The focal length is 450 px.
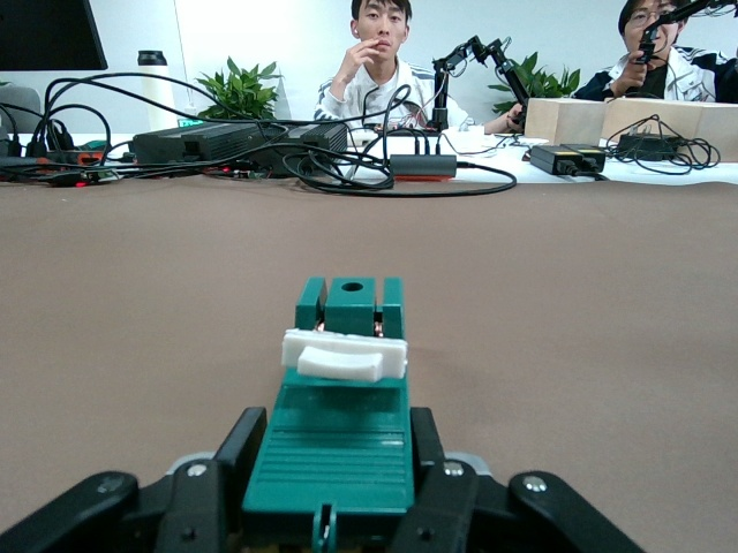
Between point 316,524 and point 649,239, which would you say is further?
point 649,239

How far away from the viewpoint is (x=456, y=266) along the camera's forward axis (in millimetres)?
329

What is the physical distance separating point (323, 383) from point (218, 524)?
0.07m

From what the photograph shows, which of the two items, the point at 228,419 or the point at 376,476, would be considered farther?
the point at 228,419

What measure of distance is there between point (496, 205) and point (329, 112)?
1.41 metres

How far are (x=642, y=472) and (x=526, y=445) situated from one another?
39mm

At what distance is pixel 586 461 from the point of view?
0.521ft

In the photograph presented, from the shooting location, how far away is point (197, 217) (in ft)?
1.49

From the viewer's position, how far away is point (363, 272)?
1.045 ft

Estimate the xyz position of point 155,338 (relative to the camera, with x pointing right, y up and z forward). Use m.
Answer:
(-0.117, -0.030, 0.239)

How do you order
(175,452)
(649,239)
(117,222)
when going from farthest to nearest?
1. (117,222)
2. (649,239)
3. (175,452)

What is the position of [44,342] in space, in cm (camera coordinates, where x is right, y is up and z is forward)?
(-17.4, -3.2, 23.5)

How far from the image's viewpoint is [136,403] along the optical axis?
0.621ft

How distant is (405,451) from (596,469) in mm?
78

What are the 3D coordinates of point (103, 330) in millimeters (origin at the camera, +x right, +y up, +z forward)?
(-150, -27, 247)

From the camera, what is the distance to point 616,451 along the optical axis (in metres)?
0.16

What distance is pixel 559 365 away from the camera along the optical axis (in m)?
0.21

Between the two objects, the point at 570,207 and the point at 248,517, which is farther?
the point at 570,207

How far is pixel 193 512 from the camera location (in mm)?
93

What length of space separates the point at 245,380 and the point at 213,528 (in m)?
0.12

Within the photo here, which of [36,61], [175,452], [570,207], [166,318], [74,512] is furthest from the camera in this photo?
[36,61]

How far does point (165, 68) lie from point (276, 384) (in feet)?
4.12

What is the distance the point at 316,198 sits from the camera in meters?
0.52
